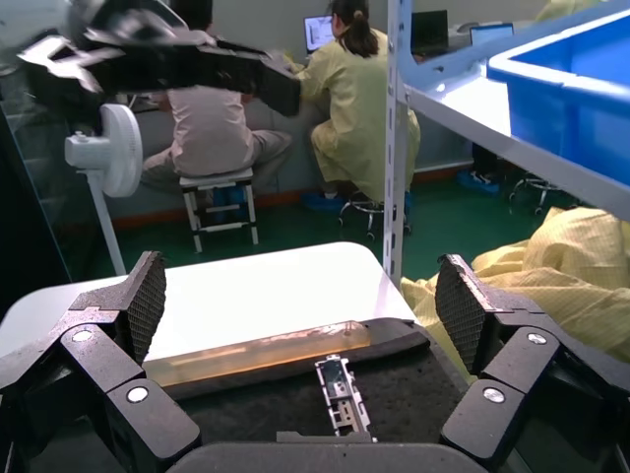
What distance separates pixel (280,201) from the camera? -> Approximately 281.9 centimeters
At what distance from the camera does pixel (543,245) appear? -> Approximately 66.9 centimeters
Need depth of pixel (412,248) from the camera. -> Approximately 234.6 centimeters
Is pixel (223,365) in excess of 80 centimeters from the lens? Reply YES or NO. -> NO
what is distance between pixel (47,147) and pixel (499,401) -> Approximately 213.4 centimeters
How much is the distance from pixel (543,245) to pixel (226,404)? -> Approximately 51.5 centimeters
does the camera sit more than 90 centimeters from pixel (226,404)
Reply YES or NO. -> NO
